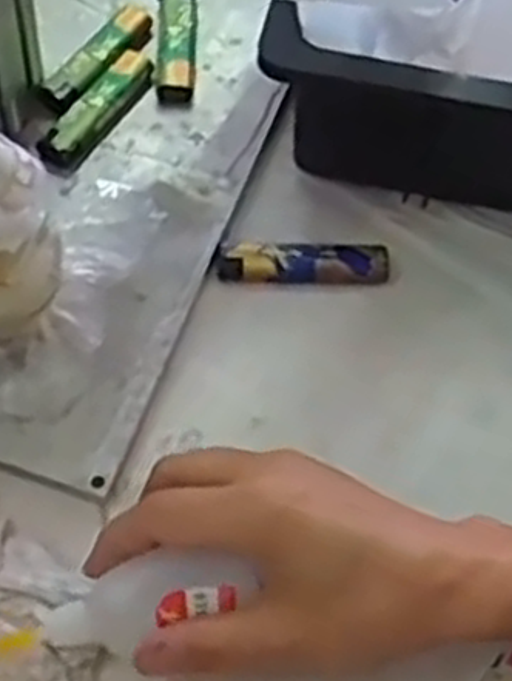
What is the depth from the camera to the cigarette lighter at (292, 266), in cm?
54.5
